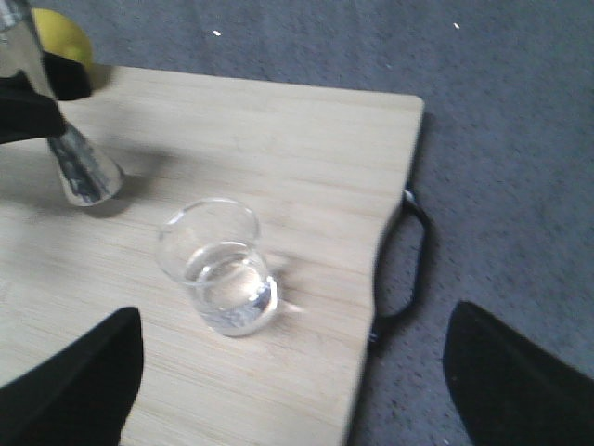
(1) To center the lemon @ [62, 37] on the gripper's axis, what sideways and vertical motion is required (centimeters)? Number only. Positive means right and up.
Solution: -18.8, 7.4
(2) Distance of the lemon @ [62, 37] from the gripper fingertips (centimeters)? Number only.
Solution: 36.1
